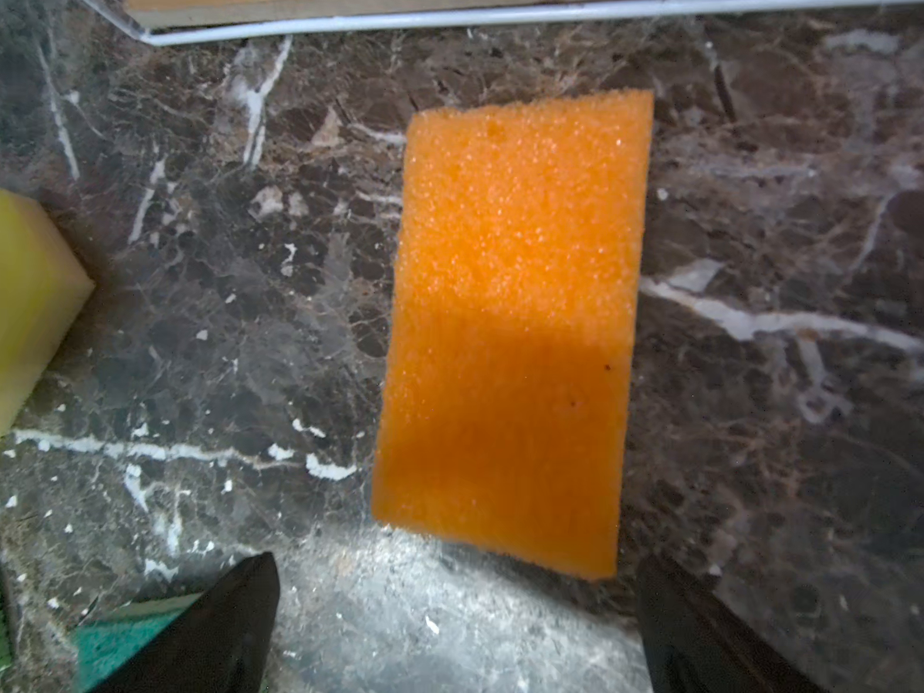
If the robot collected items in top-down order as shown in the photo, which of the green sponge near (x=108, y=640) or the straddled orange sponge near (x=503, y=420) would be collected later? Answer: The green sponge.
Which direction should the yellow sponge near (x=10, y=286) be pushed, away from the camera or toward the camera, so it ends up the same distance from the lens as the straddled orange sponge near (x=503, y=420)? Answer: Toward the camera.
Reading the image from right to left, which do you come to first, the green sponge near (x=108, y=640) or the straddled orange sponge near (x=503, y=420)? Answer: The straddled orange sponge.
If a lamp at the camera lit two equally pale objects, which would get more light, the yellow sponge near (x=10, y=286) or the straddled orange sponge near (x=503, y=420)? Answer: The straddled orange sponge.
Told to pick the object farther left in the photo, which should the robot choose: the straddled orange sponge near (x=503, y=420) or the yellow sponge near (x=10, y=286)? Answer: The yellow sponge.
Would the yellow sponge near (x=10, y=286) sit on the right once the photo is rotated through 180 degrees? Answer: Yes.
